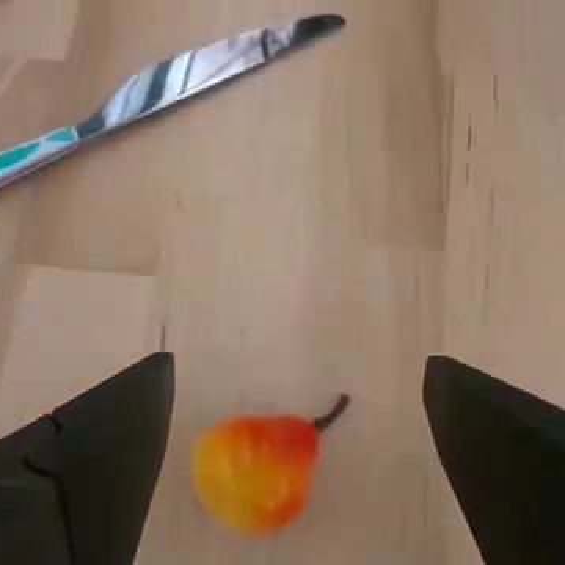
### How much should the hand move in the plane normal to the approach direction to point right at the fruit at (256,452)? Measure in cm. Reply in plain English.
You point straight at the fruit at (256,452) after moving 1.1 cm left and 2.7 cm down.

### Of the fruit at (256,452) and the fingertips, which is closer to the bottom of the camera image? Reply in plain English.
The fruit at (256,452) is nearer the bottom of the camera image than the fingertips.

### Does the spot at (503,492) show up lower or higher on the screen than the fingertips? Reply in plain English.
The spot at (503,492) is lower in the image.

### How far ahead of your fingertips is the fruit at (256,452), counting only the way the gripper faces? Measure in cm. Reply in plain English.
The approach depth from the fingertips to the fruit at (256,452) is about 0.7 cm.

